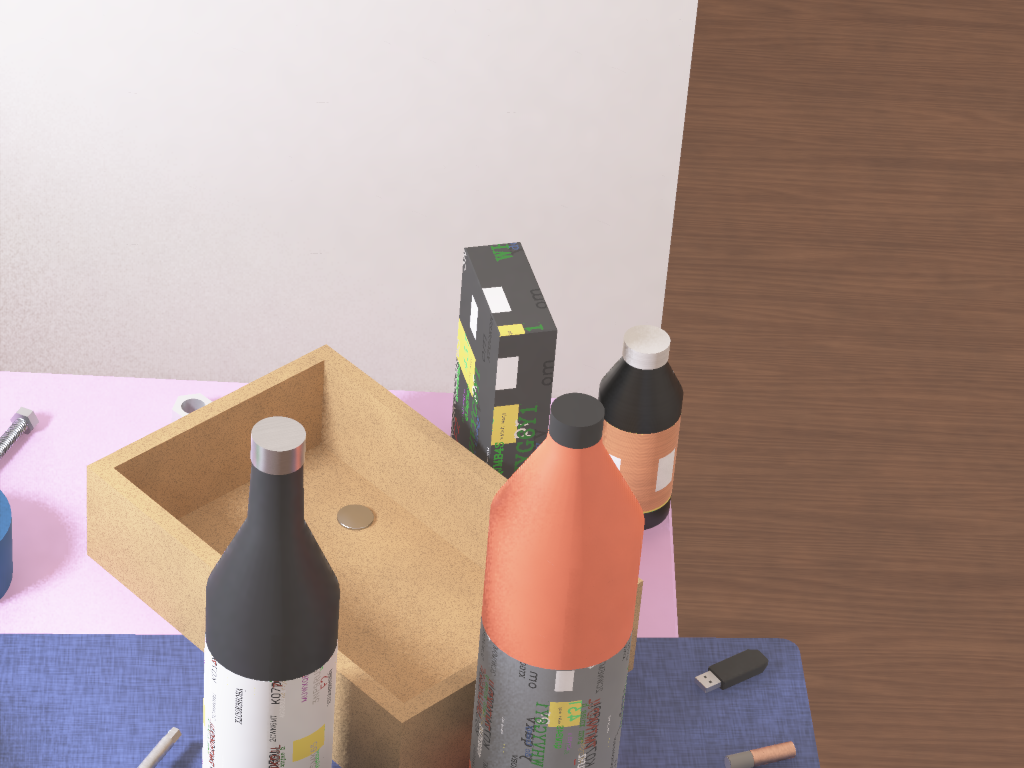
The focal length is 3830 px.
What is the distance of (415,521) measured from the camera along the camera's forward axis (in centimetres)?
250.6

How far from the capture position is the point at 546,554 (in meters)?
2.133

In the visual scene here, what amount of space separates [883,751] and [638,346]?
3.598 feet

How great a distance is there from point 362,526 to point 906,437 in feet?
4.578

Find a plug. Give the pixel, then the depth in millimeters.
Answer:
(732, 670), 2406 millimeters

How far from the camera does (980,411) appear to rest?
151.25 inches

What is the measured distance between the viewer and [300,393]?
8.256 ft

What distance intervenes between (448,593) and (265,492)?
0.364 m

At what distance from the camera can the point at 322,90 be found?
2.684m

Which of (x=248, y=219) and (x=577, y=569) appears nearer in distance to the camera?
(x=577, y=569)

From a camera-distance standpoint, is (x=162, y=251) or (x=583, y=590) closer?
(x=583, y=590)

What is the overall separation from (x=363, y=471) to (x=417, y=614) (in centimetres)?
13.8

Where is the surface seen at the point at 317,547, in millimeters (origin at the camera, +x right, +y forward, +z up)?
(-110, 2155, -92)

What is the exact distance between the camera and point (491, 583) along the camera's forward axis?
2.177 metres

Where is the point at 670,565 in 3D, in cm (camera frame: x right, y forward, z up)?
(10.3, 249.3, -11.8)

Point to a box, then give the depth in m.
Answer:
(502, 358), 2.406 m

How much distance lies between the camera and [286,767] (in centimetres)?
221.1

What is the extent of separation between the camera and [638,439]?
2.468 metres

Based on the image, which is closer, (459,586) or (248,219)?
(459,586)
